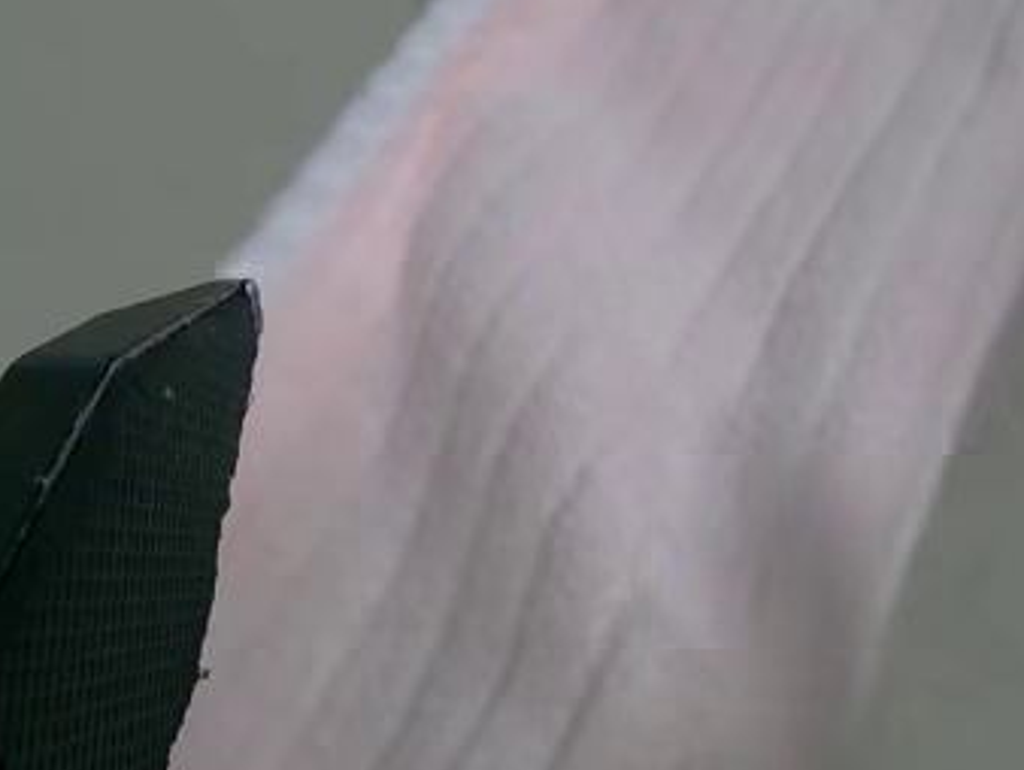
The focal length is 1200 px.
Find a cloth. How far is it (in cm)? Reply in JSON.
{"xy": [798, 183], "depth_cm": 19.4}
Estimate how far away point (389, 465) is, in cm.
15.6
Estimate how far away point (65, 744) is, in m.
0.07
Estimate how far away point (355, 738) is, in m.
0.13
